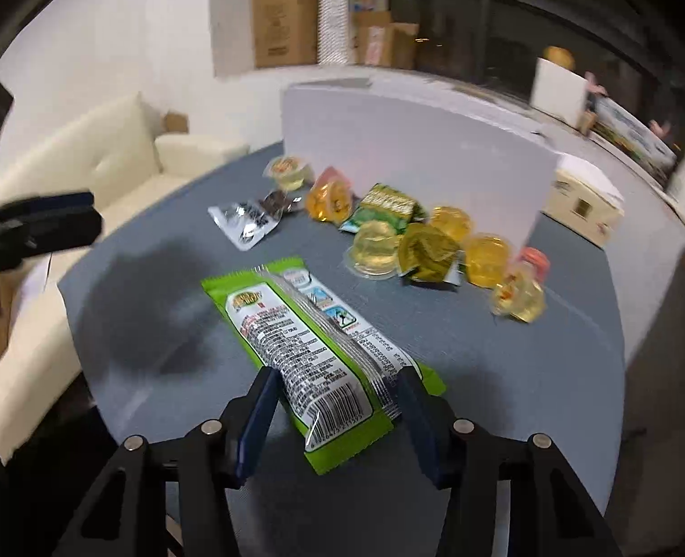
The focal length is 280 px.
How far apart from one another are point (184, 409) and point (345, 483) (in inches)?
4.07

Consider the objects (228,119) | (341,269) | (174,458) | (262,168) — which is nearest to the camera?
(174,458)

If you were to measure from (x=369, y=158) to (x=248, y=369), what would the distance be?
21.7cm

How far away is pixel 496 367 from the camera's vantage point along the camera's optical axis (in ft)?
0.529

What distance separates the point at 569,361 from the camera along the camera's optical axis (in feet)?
0.529

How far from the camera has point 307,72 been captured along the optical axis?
0.546m

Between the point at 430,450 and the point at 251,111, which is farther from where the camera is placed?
the point at 251,111

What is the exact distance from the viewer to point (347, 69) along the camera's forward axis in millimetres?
496

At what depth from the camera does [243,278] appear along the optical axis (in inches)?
6.86

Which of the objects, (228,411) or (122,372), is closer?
(228,411)

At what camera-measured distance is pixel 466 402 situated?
14.5 cm

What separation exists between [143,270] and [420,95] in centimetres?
43.3

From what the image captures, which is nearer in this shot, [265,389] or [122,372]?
[265,389]

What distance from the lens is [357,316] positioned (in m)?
0.161

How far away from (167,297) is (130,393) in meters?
0.085

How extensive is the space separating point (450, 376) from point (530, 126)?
1.182ft

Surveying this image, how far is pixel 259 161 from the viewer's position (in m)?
0.377

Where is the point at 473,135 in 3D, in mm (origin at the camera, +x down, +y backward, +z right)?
(-116, -183, 104)

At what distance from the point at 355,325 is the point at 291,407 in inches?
2.32

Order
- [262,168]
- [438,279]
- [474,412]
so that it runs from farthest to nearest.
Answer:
[262,168], [438,279], [474,412]

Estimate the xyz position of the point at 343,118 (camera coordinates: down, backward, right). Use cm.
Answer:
(-15.7, -24.0, 0.2)

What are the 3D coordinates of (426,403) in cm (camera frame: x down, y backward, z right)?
(4.2, -8.5, 2.9)

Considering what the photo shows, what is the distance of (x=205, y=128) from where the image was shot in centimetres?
87.7
